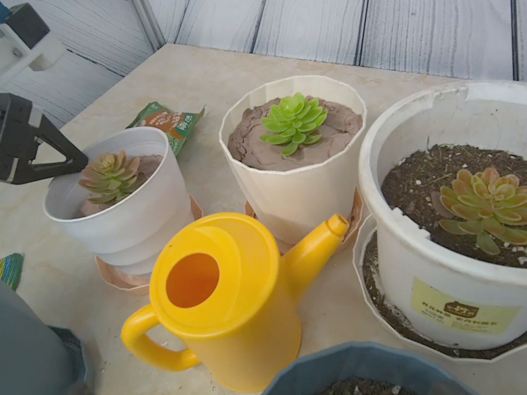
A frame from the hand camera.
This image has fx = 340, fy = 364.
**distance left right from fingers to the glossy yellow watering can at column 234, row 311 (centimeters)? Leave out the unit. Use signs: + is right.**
-2.1

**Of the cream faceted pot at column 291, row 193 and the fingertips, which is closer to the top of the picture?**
the cream faceted pot at column 291, row 193

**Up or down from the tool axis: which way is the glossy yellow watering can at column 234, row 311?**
down

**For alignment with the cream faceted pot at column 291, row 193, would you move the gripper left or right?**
right

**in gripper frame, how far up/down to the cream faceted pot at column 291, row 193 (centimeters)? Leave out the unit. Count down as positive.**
4.2

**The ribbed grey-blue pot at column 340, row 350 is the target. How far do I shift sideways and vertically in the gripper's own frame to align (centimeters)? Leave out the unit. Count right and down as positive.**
[3.9, 6.5]

